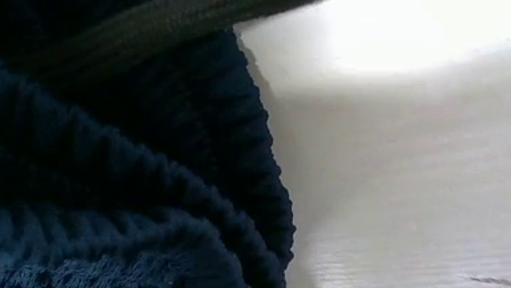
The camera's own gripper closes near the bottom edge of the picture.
- Could you estimate how far the drawstring located at [183, 14] is from the fingertips of the gripper?
[A] 14 centimetres
[B] 8 centimetres
[C] 25 centimetres
[D] 46 centimetres
- B
